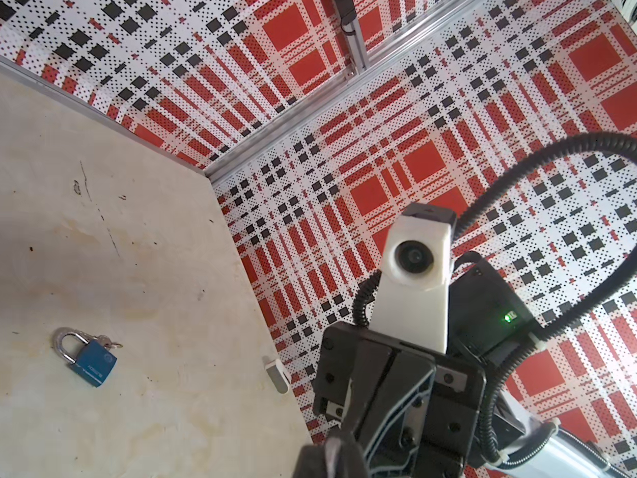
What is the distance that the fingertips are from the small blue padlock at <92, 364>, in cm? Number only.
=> 37.3
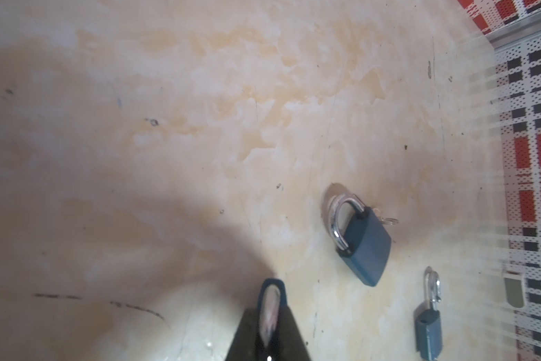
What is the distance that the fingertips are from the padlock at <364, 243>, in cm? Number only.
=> 10.5
